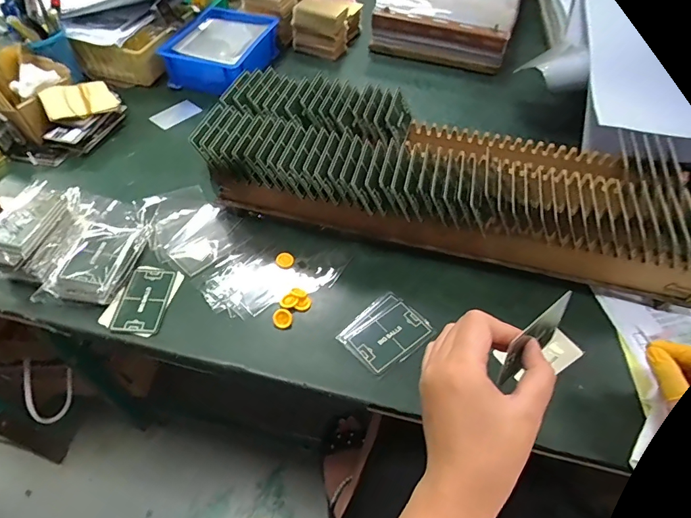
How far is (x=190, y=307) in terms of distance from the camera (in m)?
0.47

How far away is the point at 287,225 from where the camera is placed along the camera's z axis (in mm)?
553

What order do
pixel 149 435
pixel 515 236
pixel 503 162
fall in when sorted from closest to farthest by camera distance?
pixel 515 236
pixel 503 162
pixel 149 435

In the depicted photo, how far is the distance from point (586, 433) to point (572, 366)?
0.230 feet

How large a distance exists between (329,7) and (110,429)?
1.10 m

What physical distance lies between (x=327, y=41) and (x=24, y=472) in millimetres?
1211

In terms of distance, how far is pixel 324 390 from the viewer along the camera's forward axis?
434mm

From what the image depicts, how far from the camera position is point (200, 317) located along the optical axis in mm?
467

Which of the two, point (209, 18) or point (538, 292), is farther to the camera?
point (209, 18)

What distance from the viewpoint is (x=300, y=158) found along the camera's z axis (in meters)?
0.48

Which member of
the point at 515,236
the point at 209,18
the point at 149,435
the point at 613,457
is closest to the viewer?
the point at 613,457

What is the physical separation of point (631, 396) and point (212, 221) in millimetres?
514

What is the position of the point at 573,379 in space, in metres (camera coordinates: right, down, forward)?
(0.237, 0.126, 0.453)

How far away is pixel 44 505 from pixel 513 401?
118.3 centimetres

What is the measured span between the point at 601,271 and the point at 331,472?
66.3 centimetres

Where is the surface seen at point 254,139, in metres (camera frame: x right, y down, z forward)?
(-0.107, -0.140, 0.496)

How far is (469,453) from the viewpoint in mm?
265

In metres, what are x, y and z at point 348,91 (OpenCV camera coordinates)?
(0.003, -0.221, 0.563)

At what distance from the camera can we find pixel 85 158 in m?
0.62

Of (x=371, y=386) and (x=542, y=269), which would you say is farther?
(x=542, y=269)

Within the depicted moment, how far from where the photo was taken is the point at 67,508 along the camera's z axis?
983mm

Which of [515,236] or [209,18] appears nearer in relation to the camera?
[515,236]

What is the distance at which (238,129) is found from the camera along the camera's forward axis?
0.51 meters
